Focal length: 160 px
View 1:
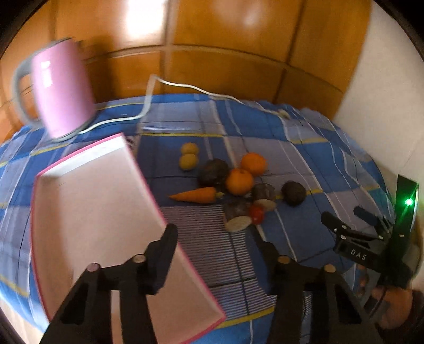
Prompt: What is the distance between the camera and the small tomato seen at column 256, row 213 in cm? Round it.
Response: 19 centimeters.

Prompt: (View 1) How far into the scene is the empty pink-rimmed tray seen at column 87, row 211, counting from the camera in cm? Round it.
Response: 17 centimeters.

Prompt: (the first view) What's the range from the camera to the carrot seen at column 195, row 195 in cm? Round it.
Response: 21 centimeters.

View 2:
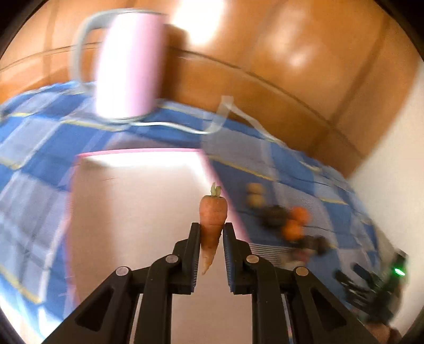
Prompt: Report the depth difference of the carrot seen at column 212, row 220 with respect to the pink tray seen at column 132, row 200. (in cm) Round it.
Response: -8 centimeters.

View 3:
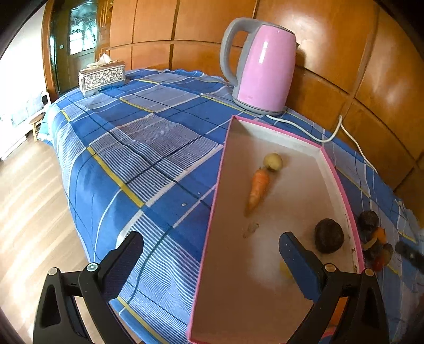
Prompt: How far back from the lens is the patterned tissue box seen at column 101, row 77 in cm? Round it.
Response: 36 centimeters.

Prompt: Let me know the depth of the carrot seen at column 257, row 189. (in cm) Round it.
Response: 18 centimeters.

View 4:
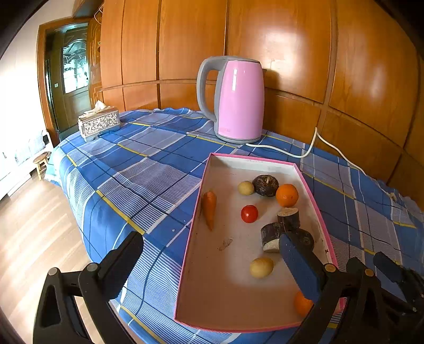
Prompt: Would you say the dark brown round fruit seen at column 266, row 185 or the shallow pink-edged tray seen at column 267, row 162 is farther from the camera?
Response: The shallow pink-edged tray.

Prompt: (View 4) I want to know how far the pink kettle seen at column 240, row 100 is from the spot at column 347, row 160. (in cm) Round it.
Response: 40 centimeters.

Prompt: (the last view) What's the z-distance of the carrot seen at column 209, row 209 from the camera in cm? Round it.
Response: 23 centimeters.

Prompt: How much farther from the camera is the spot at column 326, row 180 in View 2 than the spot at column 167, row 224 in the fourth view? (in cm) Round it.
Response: 27 centimeters.

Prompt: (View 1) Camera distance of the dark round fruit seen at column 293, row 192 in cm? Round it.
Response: 23 centimeters.

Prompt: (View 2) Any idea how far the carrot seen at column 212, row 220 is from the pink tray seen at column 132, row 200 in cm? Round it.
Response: 13 centimeters.

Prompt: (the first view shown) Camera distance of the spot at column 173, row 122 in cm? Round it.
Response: 33 centimeters.

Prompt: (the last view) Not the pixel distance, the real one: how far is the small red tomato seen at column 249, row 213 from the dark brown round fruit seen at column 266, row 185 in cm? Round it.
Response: 7 centimeters.

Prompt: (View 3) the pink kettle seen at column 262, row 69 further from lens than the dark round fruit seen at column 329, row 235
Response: Yes.

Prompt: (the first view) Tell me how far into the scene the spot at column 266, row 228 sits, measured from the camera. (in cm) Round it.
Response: 20 centimeters.

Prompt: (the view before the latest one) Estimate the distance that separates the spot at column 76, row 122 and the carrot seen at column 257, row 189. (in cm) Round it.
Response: 40 centimeters.

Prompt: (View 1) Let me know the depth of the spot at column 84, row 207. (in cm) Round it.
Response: 18 centimeters.

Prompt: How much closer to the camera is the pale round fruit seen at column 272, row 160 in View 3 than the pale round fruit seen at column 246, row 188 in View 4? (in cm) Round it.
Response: 6 centimeters.

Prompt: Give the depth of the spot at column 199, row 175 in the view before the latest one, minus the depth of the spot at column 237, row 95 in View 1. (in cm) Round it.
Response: -28 centimeters.

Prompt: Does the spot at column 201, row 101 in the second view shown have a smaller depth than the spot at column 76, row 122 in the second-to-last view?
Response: No.

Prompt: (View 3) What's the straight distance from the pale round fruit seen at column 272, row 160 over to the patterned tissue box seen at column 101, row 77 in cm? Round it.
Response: 58 centimeters.

